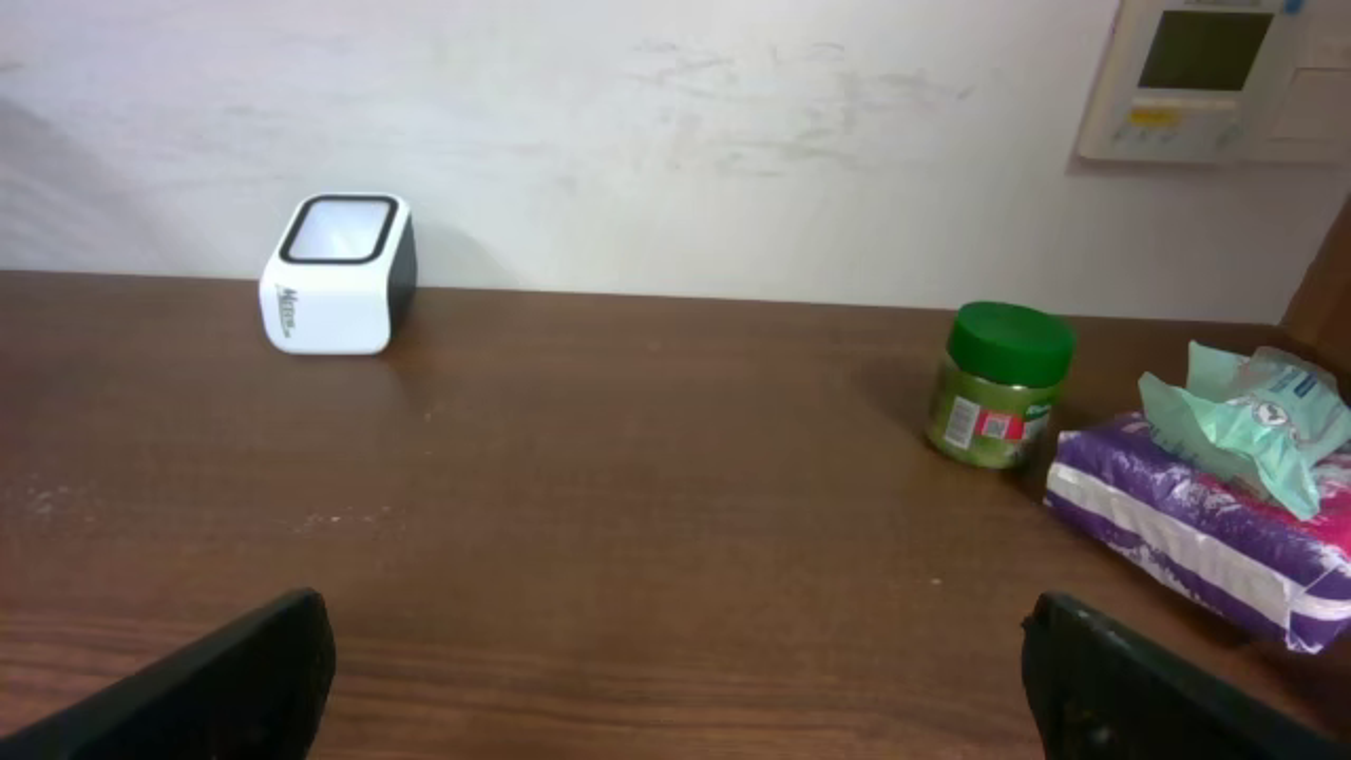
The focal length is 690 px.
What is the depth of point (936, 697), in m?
0.280
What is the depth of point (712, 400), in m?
0.474
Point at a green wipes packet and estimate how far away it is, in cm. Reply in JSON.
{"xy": [1254, 421], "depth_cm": 30.0}
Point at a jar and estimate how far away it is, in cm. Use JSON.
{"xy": [1010, 345], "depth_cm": 37.5}
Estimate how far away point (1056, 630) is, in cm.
8.6
